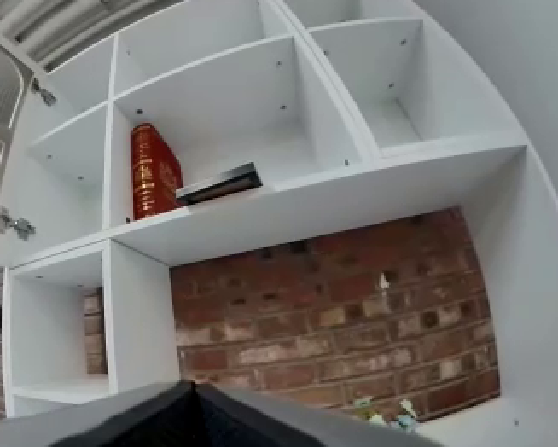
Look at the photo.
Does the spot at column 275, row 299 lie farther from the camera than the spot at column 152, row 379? Yes.
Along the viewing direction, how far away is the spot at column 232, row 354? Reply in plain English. It's about 558 millimetres away.
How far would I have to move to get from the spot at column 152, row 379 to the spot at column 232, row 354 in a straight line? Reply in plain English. It comes to 230 millimetres.
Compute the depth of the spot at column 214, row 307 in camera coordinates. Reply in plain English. Close to 597 millimetres.
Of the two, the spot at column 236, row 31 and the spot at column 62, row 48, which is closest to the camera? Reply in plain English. The spot at column 236, row 31 is closest.
